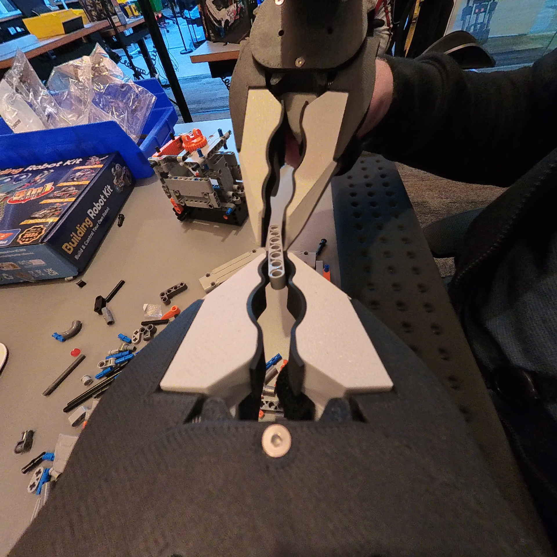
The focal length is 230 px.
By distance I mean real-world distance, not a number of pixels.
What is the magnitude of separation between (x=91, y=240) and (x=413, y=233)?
1.403 ft

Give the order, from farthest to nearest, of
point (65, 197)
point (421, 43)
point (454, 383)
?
point (421, 43) → point (65, 197) → point (454, 383)

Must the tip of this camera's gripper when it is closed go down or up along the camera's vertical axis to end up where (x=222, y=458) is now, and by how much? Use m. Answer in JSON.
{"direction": "down", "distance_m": 0.051}

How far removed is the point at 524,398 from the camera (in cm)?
17.7

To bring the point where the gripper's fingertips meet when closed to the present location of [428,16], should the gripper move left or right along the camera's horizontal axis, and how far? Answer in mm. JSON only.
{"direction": "right", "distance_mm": 851}

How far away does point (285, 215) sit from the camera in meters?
0.151

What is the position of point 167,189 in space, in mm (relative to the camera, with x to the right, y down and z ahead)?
(-149, -120, 313)

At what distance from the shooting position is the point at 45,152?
40.5 centimetres

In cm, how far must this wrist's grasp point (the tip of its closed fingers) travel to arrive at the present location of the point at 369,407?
10.7

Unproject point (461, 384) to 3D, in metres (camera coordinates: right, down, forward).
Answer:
(0.138, 0.080, 0.177)

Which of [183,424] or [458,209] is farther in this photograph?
[458,209]

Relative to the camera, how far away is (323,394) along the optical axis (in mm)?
67

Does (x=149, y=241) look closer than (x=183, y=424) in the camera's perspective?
No

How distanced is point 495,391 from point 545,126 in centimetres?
27.0

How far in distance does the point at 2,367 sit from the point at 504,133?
591 millimetres

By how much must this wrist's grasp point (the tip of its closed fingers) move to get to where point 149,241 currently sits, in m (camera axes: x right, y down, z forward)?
(-0.190, -0.039, 0.192)

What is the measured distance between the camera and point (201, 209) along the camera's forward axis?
0.338 m

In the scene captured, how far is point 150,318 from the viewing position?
0.871ft

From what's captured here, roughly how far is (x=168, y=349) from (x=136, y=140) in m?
0.570

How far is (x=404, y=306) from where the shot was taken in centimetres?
21.9

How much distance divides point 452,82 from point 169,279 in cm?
36.4

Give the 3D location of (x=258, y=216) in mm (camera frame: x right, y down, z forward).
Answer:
(-14, -41, 155)

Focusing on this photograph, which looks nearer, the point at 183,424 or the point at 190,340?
the point at 183,424

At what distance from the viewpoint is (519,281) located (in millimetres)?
200

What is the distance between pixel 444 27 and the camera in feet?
4.597

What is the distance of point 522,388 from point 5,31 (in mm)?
5892

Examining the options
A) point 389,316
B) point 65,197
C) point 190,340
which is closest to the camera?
point 190,340
